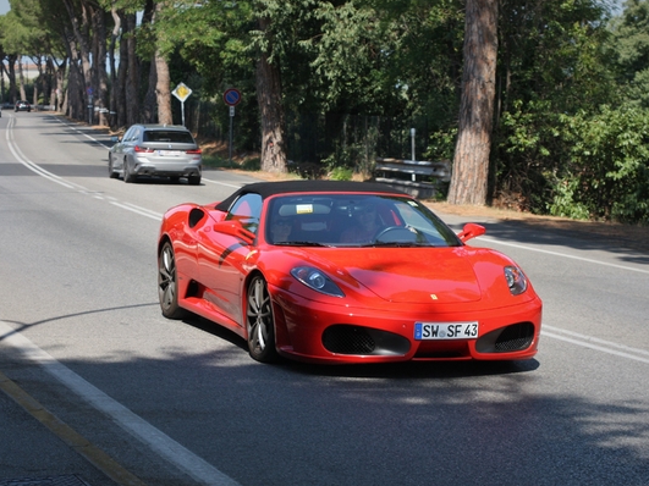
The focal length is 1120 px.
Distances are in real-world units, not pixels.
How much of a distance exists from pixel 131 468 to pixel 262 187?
4202mm

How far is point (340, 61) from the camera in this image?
35.3 meters

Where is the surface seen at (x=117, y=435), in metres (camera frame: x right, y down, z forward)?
(-1.10, 1.02, 5.94)

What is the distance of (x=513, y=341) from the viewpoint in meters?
7.70

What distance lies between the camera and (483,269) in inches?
317

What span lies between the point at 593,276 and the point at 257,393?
7438 mm

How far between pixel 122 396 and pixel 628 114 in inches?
781

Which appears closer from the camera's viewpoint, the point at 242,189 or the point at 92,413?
the point at 92,413

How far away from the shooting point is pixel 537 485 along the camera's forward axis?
5166 millimetres

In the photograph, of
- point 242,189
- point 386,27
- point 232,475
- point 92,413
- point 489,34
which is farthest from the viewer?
point 386,27

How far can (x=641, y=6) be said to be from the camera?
192 ft

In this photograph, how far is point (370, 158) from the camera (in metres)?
36.7

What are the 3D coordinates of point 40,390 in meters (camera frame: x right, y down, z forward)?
(-1.78, 0.92, 7.00)

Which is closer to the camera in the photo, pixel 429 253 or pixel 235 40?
pixel 429 253

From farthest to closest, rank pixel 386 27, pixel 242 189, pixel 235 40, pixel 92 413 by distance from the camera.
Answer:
1. pixel 235 40
2. pixel 386 27
3. pixel 242 189
4. pixel 92 413

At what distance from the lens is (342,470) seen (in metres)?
5.36

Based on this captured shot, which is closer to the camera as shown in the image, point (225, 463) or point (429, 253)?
point (225, 463)

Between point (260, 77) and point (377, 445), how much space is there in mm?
33384

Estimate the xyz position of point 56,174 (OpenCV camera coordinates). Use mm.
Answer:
(-7672, -1979, 32000)

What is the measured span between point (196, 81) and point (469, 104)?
3819cm

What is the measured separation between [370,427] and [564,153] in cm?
2122

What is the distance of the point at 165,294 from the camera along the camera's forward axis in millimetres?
10084

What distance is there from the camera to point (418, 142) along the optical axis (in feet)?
108
